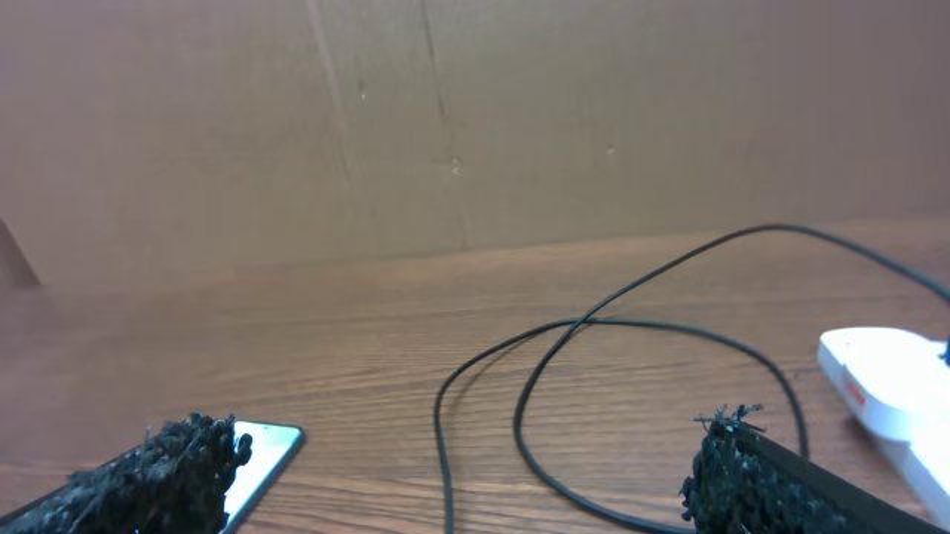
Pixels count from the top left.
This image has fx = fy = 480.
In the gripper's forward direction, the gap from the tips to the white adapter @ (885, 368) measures 147 millimetres.
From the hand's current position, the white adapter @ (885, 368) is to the right.
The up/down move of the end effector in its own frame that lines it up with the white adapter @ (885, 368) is 91 millimetres down.
